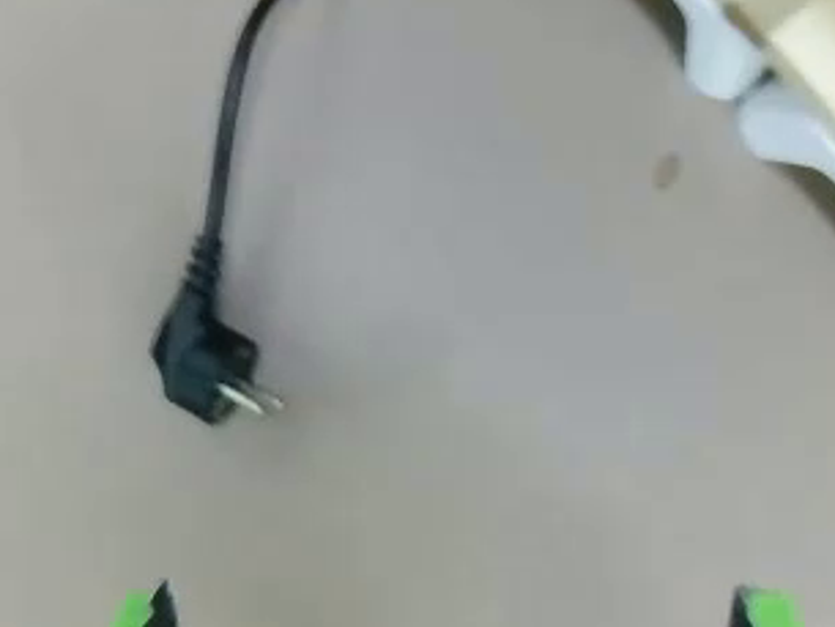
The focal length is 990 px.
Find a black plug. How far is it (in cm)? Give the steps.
Pixel: (206, 357)
Edge pixels: (153, 357), (230, 327)
Size in the image = sqrt((230 - 153)^2 + (357 - 327)^2) = 83 px
Actual size ≈ 3.2 cm
Distance = focal length * actual size / size in the image = 990 * 3.2 / 83 = 38.2 cm
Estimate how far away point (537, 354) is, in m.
0.40
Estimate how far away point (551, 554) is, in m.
0.40
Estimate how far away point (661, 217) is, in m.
0.40
